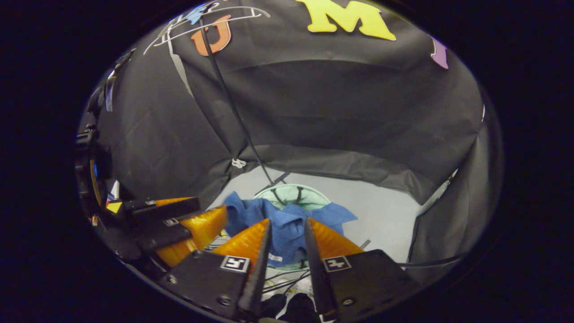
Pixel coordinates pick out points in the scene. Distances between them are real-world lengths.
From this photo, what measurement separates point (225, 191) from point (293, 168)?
56.2 centimetres

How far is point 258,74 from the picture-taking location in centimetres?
50.8

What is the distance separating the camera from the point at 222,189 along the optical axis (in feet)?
3.437

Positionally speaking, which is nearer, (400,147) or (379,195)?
(400,147)

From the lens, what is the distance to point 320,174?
0.899 metres

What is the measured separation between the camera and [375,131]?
22.66 inches

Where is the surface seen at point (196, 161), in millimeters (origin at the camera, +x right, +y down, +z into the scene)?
(-678, -33, 908)

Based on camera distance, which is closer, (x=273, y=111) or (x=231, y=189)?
(x=273, y=111)

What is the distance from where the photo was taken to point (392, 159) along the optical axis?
66.8 cm

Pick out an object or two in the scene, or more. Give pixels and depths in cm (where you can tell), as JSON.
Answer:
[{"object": "garment", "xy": [287, 221]}, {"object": "bare white hanger", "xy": [210, 20]}, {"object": "black stand pole", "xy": [233, 108], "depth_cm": 48.5}]

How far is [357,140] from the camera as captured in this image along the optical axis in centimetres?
65.7

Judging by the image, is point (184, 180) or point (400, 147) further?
point (184, 180)

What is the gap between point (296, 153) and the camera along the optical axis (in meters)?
0.894

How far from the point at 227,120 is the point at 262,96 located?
0.345m

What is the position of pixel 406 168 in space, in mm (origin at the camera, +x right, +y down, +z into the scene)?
(749, 27, 685)

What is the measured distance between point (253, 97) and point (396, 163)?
35.43 inches

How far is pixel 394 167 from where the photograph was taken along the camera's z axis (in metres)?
0.711

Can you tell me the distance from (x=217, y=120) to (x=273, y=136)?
41.6 centimetres
